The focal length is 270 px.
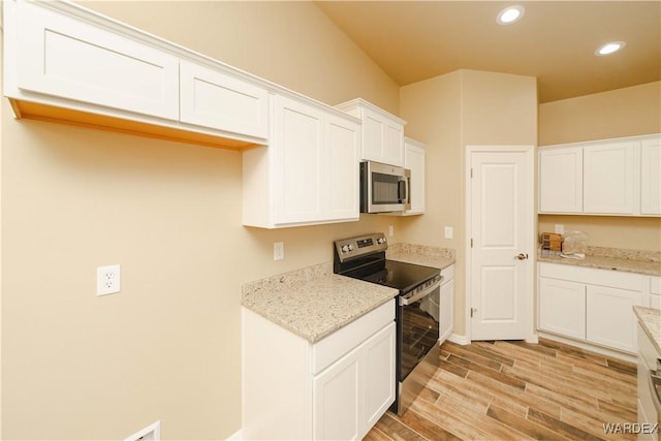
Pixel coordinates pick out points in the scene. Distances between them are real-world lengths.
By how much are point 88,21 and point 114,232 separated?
2.69 feet

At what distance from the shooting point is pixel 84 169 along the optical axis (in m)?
1.14

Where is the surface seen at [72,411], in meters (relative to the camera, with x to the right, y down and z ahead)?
(-1.10, 0.82, 1.14)

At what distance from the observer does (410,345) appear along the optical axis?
6.73 ft

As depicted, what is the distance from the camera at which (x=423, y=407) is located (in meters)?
2.04

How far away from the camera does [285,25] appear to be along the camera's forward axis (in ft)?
6.40

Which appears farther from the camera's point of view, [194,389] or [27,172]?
[194,389]

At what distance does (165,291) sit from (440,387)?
7.39ft

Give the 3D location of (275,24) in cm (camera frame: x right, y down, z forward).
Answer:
(-39, -139, 188)

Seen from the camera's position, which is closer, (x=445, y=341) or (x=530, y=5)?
(x=530, y=5)

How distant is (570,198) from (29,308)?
455 cm

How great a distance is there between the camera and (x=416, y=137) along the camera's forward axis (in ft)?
10.8

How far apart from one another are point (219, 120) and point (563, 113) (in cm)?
447

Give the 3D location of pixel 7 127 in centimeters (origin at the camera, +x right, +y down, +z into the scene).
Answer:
(-120, -34, 99)

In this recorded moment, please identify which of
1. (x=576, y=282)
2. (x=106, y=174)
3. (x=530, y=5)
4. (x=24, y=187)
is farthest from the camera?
(x=576, y=282)

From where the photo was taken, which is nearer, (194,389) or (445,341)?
(194,389)

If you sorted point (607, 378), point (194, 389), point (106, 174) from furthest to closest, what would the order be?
1. point (607, 378)
2. point (194, 389)
3. point (106, 174)

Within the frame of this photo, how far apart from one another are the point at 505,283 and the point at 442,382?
1416 millimetres

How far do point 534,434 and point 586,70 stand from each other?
3508mm

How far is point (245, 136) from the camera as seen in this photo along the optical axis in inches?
54.2

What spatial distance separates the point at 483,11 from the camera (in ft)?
6.91

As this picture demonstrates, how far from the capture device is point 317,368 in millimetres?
1321

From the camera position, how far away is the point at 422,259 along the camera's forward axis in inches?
119
